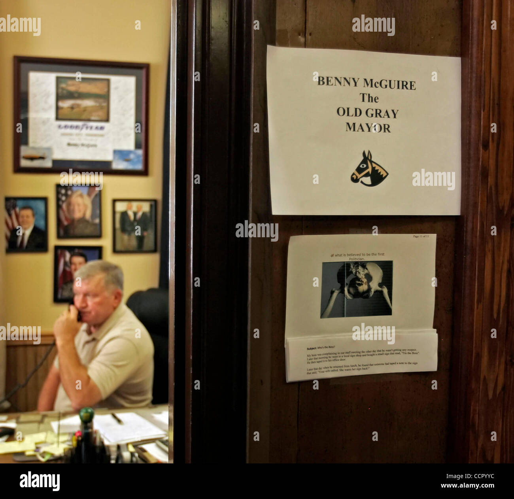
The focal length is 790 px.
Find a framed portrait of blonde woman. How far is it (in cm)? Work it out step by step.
Location: (78, 212)
Endpoints: (76, 185), (80, 238)
Size in the image = sqrt((80 - 76)^2 + (238 - 185)^2) = 53 px
Actual size ≈ 25.9 cm
Distance = focal length * actual size / size in the image = 790 * 25.9 / 53 = 386.1 cm
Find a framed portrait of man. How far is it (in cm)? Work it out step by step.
Location: (69, 268)
Endpoints: (53, 300), (83, 246)
Size in the image = sqrt((83 - 53)^2 + (300 - 246)^2) = 62 px
Actual size ≈ 30.7 cm
Distance = focal length * actual size / size in the image = 790 * 30.7 / 62 = 391.2 cm
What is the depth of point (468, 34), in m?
2.18
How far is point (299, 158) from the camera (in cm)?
213.7
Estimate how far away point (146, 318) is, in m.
3.63
